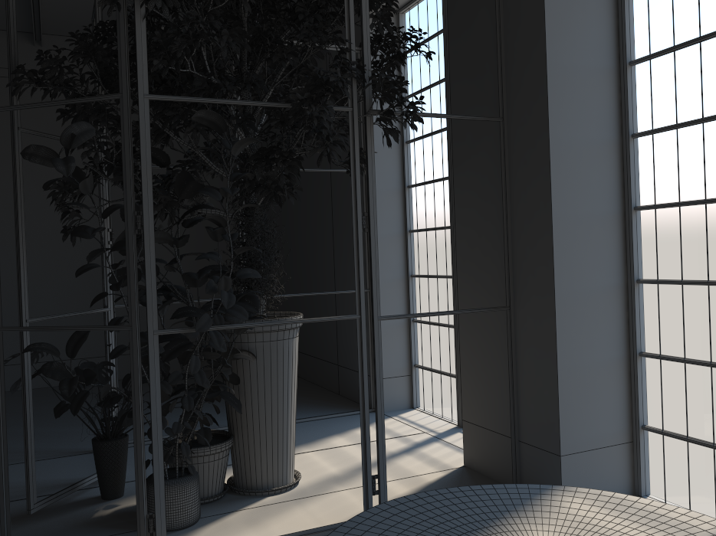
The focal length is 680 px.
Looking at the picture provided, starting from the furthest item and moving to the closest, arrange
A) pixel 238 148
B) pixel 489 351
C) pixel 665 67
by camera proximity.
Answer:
1. pixel 489 351
2. pixel 665 67
3. pixel 238 148

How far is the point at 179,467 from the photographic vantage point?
397 centimetres

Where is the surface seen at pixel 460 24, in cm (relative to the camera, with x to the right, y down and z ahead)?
(68, -161, 447)

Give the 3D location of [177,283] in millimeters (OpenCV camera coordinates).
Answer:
(-2380, 207, 9009)

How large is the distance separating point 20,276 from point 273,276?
4.79ft

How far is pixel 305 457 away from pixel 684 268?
2.90 meters

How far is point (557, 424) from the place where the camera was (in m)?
3.76

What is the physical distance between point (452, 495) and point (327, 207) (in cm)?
464

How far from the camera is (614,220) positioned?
154 inches

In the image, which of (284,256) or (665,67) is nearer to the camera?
(665,67)

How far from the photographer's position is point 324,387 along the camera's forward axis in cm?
761

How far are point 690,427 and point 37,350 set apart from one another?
3.36 metres

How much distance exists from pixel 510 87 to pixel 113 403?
3.00 m

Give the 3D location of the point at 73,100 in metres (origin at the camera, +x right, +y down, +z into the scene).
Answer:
(-1.37, -0.80, 3.28)

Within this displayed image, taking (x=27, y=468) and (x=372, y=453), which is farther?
(x=372, y=453)

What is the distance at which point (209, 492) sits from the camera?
13.6 ft

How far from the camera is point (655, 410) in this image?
3840 millimetres

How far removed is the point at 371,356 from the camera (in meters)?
6.38

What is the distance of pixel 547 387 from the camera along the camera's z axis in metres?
3.82

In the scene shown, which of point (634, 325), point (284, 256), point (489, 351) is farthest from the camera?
point (284, 256)

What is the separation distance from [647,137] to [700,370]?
131cm

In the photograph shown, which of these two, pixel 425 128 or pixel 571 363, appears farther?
pixel 425 128

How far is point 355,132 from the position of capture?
12.0 feet
